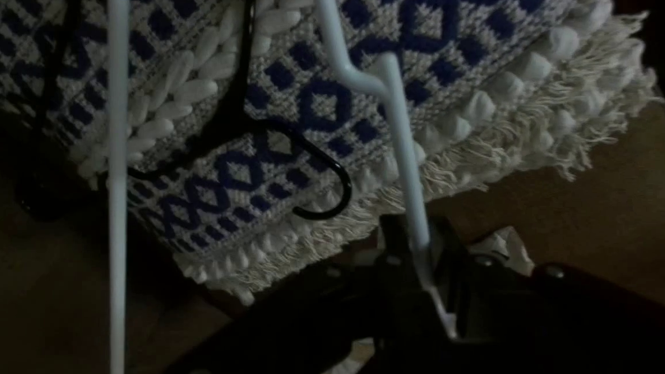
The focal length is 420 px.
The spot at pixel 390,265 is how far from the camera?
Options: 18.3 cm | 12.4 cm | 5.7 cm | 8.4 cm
12.4 cm
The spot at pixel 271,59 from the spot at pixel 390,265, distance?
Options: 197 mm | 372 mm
197 mm
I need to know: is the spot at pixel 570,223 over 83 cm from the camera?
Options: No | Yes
No
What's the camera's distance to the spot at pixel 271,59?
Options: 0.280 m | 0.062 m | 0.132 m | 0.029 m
0.280 m
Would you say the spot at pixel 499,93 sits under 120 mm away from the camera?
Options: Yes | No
No
